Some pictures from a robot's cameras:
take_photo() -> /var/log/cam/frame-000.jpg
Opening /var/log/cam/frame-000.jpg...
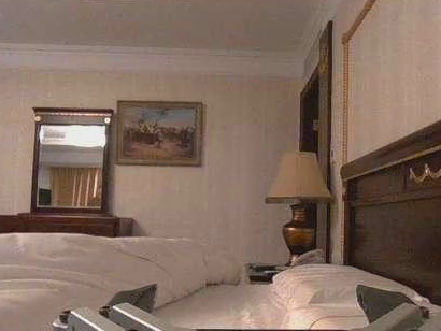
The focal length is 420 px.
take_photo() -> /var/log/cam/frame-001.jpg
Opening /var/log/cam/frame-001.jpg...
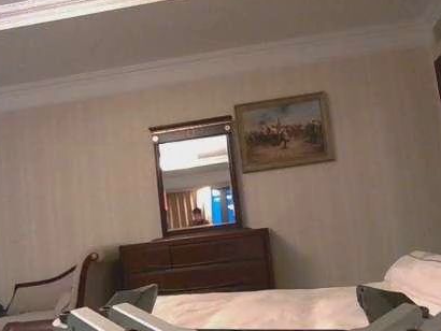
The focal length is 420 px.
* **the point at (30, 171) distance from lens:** 3.7 metres
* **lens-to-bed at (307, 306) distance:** 1.1 metres
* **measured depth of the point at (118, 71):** 3.7 metres
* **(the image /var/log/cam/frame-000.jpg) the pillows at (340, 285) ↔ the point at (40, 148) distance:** 3.2 metres
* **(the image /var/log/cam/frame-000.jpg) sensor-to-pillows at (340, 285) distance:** 1.3 metres
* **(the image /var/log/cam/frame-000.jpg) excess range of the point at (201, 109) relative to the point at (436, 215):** 2.6 metres
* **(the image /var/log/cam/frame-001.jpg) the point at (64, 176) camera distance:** 3.7 metres
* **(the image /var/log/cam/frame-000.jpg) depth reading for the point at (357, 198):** 1.9 metres
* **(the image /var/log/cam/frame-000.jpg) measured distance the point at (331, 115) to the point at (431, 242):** 1.6 metres
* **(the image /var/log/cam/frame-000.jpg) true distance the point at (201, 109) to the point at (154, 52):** 0.7 metres
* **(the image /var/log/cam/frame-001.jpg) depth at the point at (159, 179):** 3.5 metres
